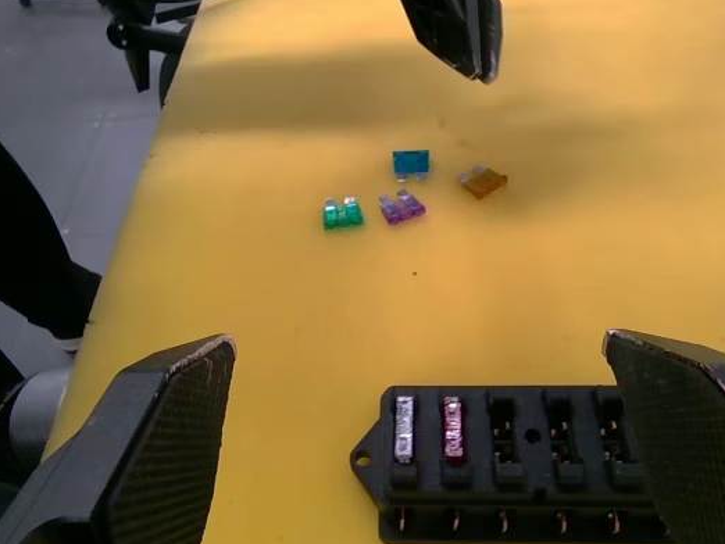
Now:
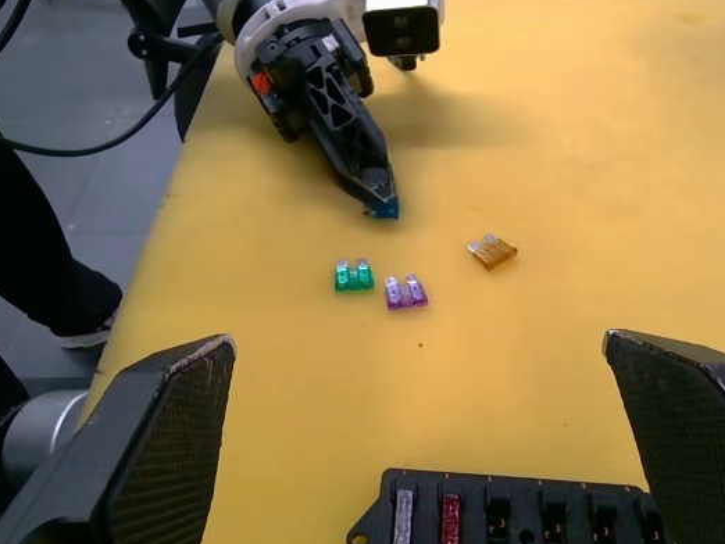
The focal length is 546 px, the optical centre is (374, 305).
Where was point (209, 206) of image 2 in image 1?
[192, 161]
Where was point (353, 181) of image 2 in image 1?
moved
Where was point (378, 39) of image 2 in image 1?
moved
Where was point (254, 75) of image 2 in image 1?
moved
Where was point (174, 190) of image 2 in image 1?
[157, 150]
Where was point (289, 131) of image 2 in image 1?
moved
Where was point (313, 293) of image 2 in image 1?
[302, 233]
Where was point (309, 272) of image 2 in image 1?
[297, 214]
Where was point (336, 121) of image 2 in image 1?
moved
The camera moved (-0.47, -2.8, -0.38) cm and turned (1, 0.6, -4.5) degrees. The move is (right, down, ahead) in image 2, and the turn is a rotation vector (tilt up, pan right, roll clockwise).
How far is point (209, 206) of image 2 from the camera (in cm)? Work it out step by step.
In image 1: (192, 161)
Lens distortion: small
Corrected for the turn = (192, 161) rotated by (-1, -0.6, 4.5) degrees = (198, 157)
Parallax in y = 157 - 206 = -49 px
Pixels from centre = 157 - 305 = -148 px
Depth = (focal length * move down - pixels from centre * move ahead) / parallax = (546 * (-2.8) - (-148) * (-0.38)) / (-49) = (-1528.8 - 56.24) / (-49) = -1585.04 / (-49) = 32.3 cm
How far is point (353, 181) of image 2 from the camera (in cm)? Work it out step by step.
In image 1: it moved, so can't triangulate
Estimated depth ~ 30.7 cm
